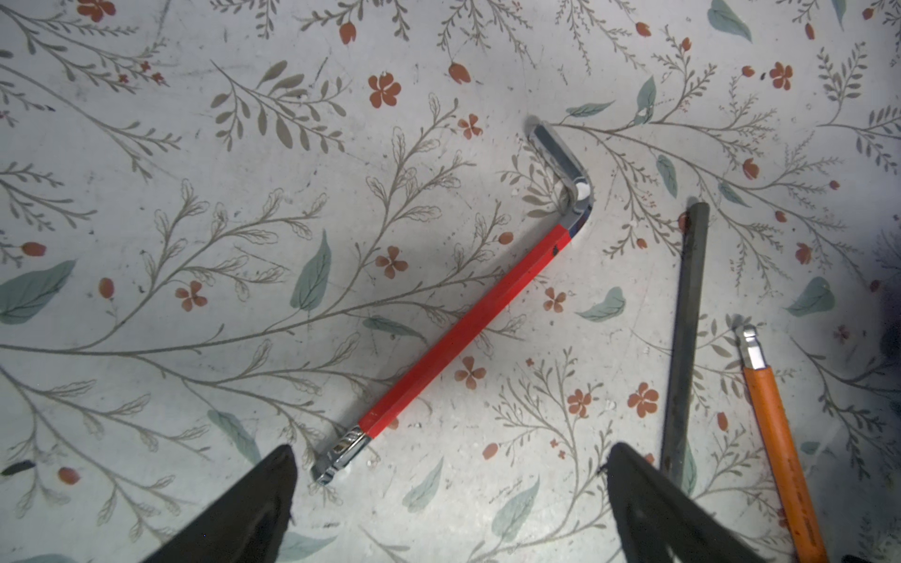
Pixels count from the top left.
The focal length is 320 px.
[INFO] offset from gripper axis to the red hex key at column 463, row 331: 0.3 inches right, then 0.2 inches up
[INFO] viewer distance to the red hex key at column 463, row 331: 5.7 inches
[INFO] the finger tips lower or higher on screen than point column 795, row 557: higher
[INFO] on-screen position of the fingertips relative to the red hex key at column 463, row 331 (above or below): below
